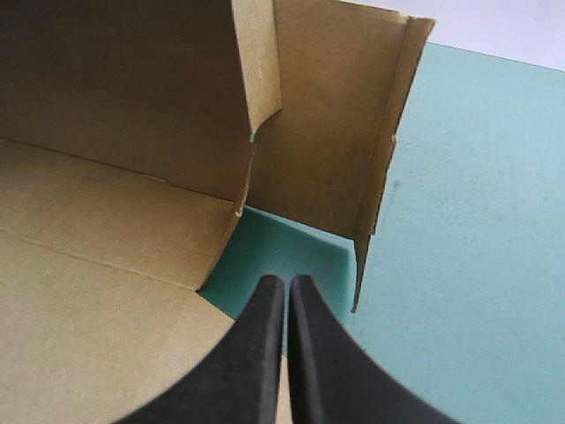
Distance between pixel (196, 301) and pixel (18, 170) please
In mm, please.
212 mm
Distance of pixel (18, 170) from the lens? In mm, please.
393 mm
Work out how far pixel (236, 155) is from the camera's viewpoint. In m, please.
0.333 m
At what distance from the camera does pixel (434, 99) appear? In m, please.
0.565 m
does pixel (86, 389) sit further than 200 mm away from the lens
yes
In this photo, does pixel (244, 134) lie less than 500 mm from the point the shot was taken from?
yes
